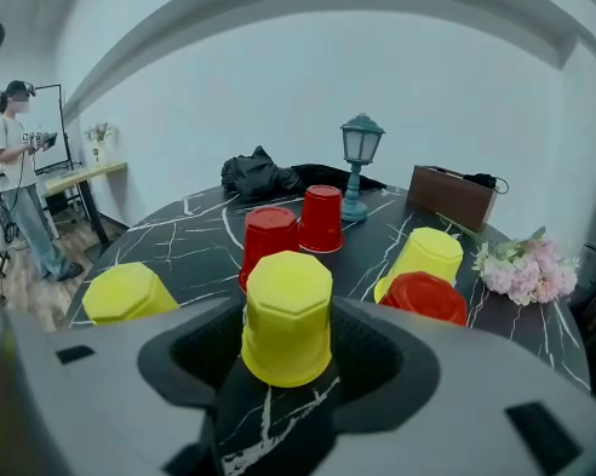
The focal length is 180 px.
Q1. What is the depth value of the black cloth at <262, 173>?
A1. 400 millimeters

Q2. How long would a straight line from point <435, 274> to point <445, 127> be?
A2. 626 millimeters

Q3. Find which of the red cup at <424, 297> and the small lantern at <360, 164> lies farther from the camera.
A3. The small lantern

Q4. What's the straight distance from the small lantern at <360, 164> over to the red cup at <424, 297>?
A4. 261 millimeters

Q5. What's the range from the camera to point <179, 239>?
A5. 255 millimeters

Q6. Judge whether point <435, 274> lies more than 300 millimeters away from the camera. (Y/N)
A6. N

